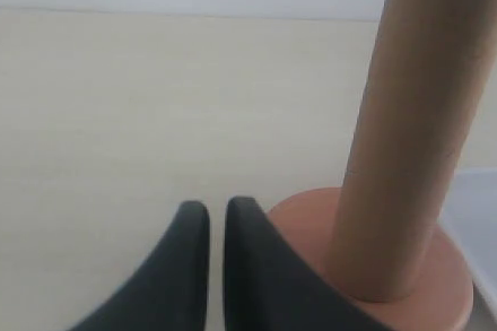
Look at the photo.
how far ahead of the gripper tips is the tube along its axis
12.2 cm.
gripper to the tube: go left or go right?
Right.
